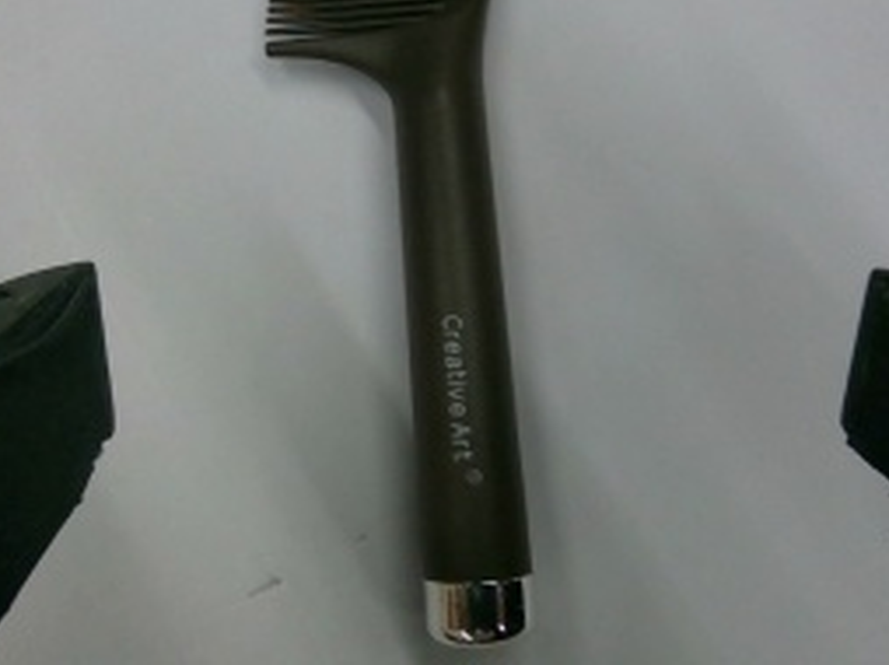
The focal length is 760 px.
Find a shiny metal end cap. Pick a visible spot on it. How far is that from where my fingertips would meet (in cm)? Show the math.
Where the fingertips would meet: at (471, 288), depth ~ 11.2 cm
Shiny metal end cap: at (481, 607), depth ~ 12.4 cm
Forward = object depth - fingertip depth = 12.4 - 11.2 = 1.2 cm
Right of the fingertips ~ 0.3 cm
Down from the fingertips ~ 5.3 cm
Straight-line distance = sqrt(forward**2 + right**2 + down**2) = sqrt(1.2**2 + 0.3**2 + 5.3**2) = 5.4 cm
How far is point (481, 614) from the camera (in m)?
0.124
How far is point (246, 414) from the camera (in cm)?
14.7
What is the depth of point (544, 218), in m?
0.158
